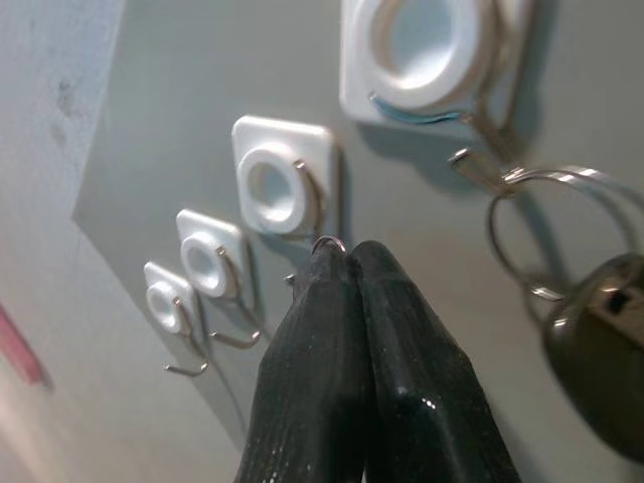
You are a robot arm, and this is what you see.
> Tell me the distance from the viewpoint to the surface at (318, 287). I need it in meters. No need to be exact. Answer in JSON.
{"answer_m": 0.07}
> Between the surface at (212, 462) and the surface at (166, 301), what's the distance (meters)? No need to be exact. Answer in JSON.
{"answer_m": 0.16}
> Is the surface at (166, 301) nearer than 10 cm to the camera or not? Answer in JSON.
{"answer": false}
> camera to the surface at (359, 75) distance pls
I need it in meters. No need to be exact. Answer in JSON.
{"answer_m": 0.10}
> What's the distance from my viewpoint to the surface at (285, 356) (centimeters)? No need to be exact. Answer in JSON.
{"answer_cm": 6}
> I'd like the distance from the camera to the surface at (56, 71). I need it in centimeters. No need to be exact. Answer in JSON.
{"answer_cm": 21}
